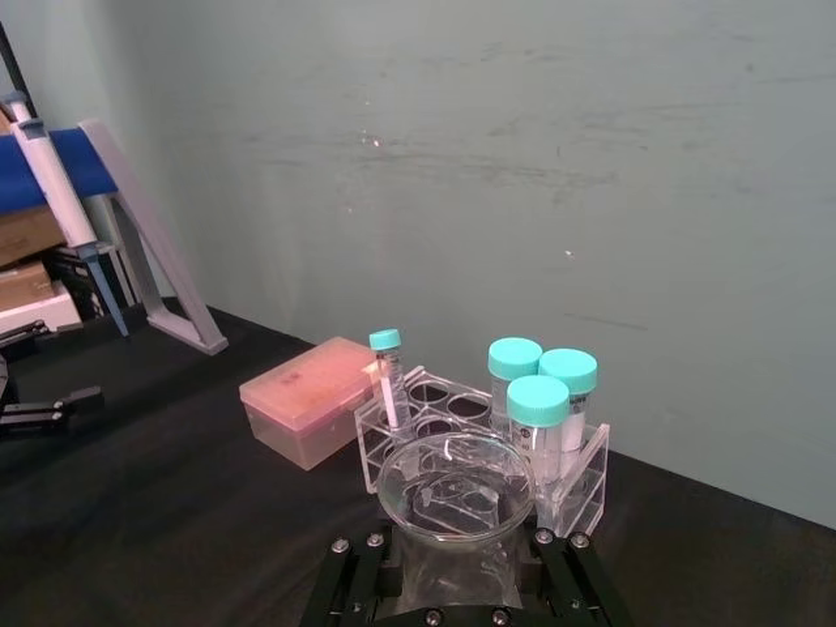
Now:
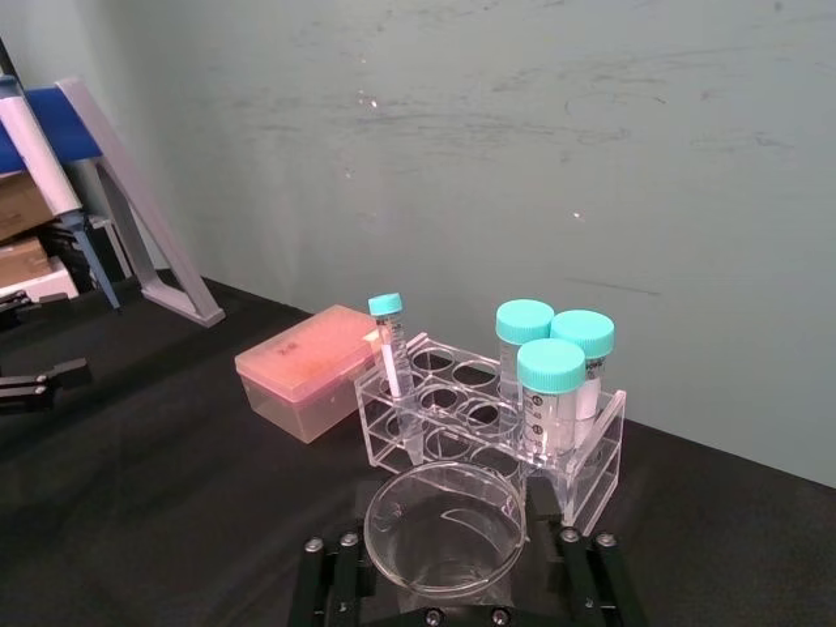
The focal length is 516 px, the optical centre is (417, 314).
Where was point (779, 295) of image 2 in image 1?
[760, 333]
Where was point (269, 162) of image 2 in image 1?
[273, 195]
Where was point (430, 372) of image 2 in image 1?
[426, 404]
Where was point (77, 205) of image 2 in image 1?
[93, 238]
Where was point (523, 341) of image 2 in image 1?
[513, 377]
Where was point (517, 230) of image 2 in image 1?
[512, 266]
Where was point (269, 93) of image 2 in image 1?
[276, 130]
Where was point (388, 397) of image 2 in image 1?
[386, 427]
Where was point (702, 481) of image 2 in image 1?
[682, 511]
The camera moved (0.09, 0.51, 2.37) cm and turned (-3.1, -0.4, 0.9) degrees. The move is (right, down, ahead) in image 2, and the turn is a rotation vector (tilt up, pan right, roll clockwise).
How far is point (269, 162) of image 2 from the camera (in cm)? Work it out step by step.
Match in image 1: (273, 195)
Lens distortion: small
With the camera's turn undone = (273, 195) rotated by (3.1, 0.4, -0.9) degrees = (273, 168)
Shift in y = 168 − 162 = 6 px, too small to triangulate
Depth by eye ≈ 99.3 cm
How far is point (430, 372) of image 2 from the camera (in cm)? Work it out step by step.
Match in image 1: (426, 404)
Lens distortion: small
With the camera's turn undone = (426, 404) rotated by (3.1, 0.4, -0.9) degrees = (431, 375)
Shift in y = 375 − 372 = 3 px, too small to triangulate
Depth by eye ≈ 35.3 cm
